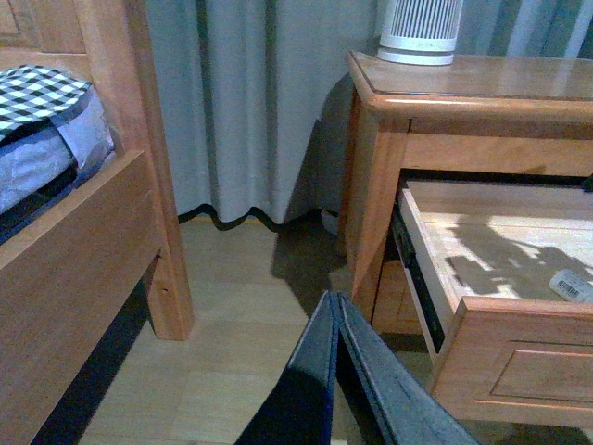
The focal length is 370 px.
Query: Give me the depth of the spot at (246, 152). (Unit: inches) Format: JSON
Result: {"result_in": 36.7}
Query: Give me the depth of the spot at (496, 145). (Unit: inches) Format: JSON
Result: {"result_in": 17.3}
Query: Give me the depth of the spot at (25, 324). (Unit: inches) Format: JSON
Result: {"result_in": 11.5}
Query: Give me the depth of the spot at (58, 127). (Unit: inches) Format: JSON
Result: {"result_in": 13.9}
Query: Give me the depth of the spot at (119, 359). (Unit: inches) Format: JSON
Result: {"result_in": 25.5}
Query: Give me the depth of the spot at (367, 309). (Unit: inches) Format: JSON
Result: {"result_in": 22.0}
